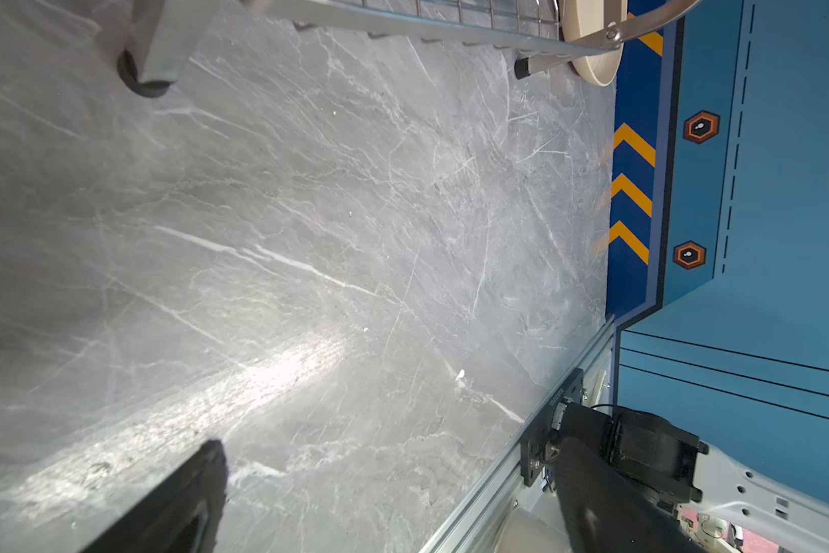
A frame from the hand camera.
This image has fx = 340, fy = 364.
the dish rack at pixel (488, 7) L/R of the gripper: right
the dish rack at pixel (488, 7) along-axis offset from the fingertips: 28 cm
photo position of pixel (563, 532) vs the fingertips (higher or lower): lower
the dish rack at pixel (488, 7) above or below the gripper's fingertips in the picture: above
